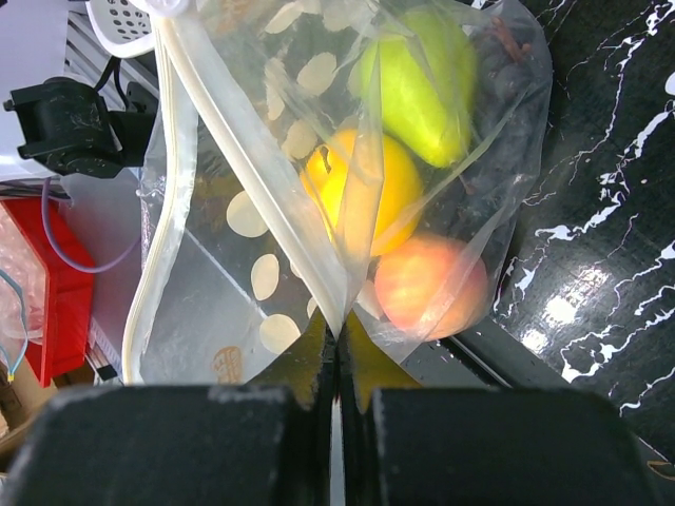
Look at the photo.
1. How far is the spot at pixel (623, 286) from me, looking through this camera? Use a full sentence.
From the viewpoint of this photo, the spot at pixel (623, 286) is 24.9 cm away.
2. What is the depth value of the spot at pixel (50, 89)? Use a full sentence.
The spot at pixel (50, 89) is at a depth of 38.8 cm.
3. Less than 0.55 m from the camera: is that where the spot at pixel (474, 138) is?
Yes.
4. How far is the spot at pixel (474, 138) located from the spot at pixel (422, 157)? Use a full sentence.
The Euclidean distance from the spot at pixel (474, 138) to the spot at pixel (422, 157) measures 3.6 cm.
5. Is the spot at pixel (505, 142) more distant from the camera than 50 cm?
No.
